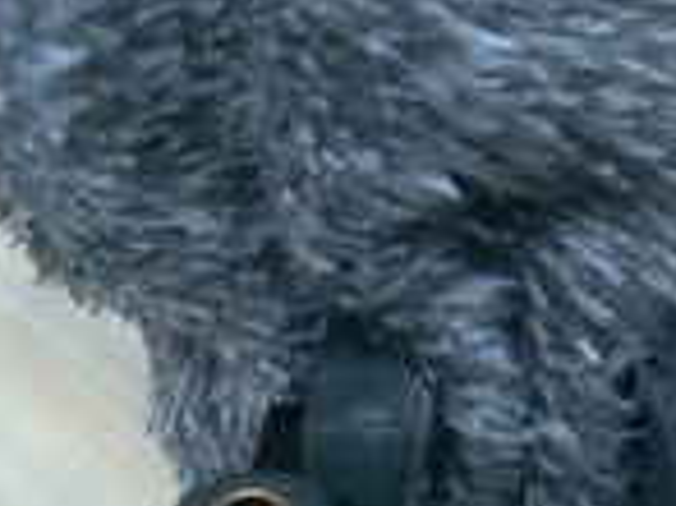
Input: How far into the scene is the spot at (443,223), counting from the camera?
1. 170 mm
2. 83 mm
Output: 2. 83 mm
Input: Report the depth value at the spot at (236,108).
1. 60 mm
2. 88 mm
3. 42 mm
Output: 2. 88 mm
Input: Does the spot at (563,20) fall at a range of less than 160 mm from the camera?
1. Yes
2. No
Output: 1. Yes
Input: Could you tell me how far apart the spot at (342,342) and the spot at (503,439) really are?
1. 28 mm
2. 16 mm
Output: 2. 16 mm
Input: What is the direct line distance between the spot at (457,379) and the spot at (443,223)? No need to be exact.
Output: 13 mm
